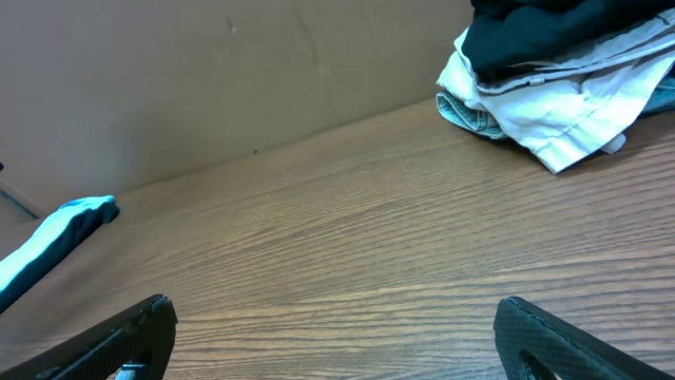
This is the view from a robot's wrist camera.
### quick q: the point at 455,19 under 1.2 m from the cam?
Yes

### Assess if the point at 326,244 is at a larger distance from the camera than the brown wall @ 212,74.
No

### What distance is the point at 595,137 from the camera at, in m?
0.302 m.

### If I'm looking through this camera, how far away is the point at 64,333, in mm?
415 mm from the camera.

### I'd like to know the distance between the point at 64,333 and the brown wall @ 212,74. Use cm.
Estimated: 42.1 cm.

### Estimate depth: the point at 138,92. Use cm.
I'd estimate 60.6 cm.

